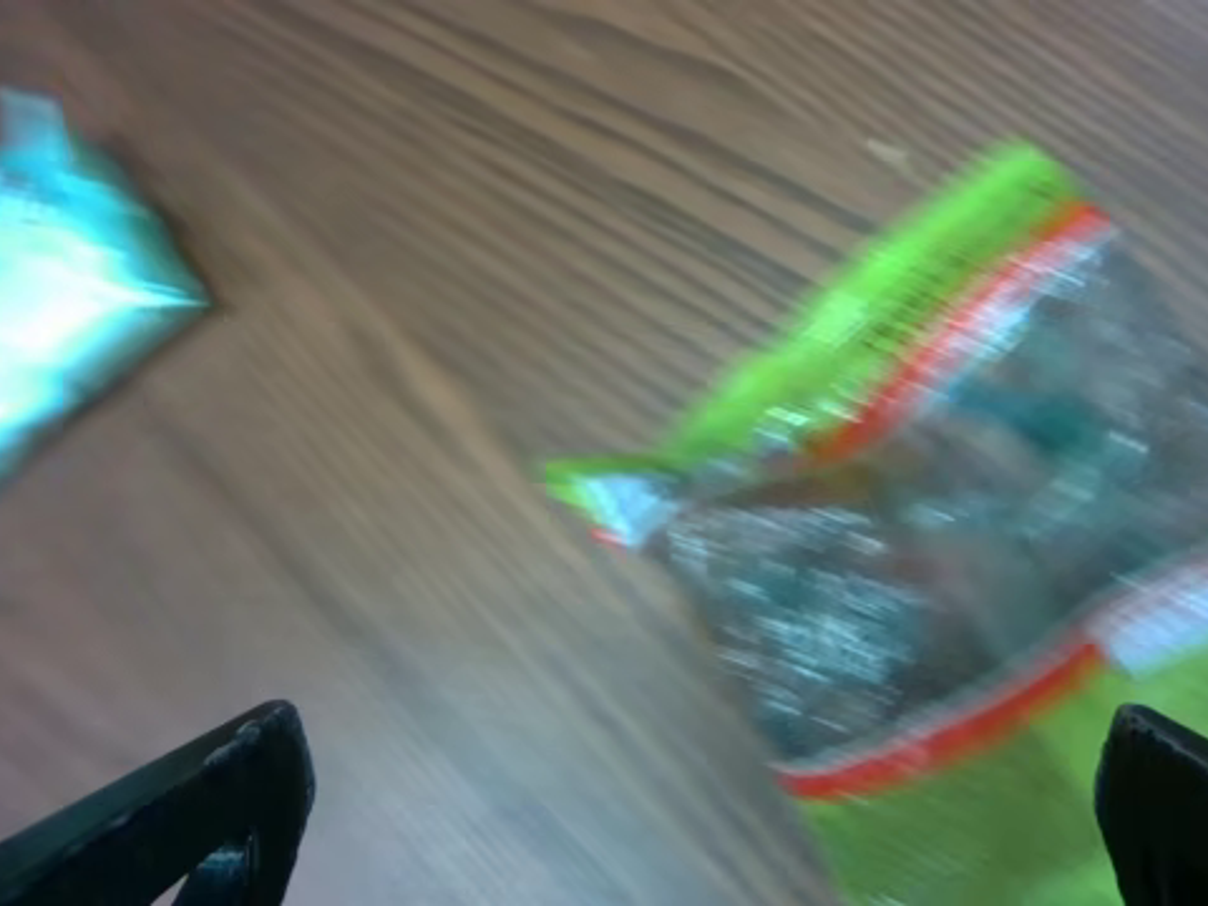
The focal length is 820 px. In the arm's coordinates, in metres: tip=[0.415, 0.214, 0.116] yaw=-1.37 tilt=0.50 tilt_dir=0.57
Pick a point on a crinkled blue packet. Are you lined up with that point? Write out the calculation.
Crinkled blue packet: at (49, 288)
Going straight down, the gripper lands at: (791, 601)
Error right in the picture: about -0.219 m
Error up in the picture: about 0.087 m
Picture right, in the arm's axes = (cos(yaw), sin(yaw)) = (cos(-1.37), sin(-1.37)) = (0.199, -0.980)
Picture up, in the arm's axes = (-sin(yaw), cos(yaw)) = (0.980, 0.199)
Move = error right * picture right + error up * picture up = -0.219 * (0.199, -0.980) + 0.087 * (0.980, 0.199) = (0.042, 0.232) m
Target = tip + move = (0.415, 0.214) + (0.042, 0.232) = (0.457, 0.446) m
Distance to move = sqrt(0.042^2 + 0.232^2) = 0.236 m
Lined up (within 0.02 m)? 0.236 >= 0.02, so no
